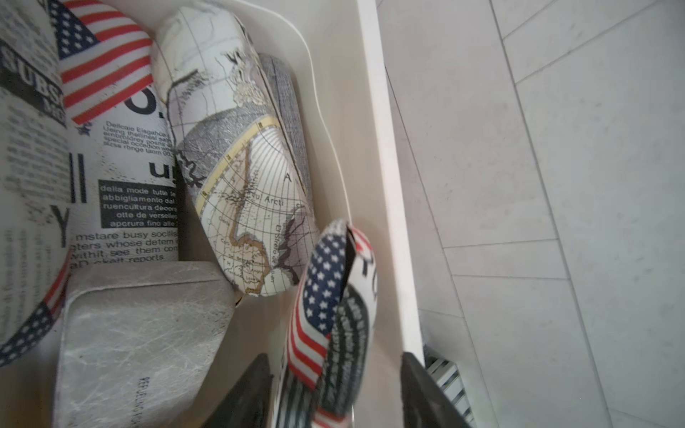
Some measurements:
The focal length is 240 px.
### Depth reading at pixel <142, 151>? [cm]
roughly 13.9 centimetres

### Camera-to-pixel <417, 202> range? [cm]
roughly 33.7 centimetres

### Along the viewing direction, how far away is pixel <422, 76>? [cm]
roughly 27.8 centimetres

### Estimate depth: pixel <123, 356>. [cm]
roughly 11.2 centimetres

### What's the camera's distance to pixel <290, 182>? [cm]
roughly 13.1 centimetres

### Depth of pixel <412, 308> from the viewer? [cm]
roughly 12.4 centimetres

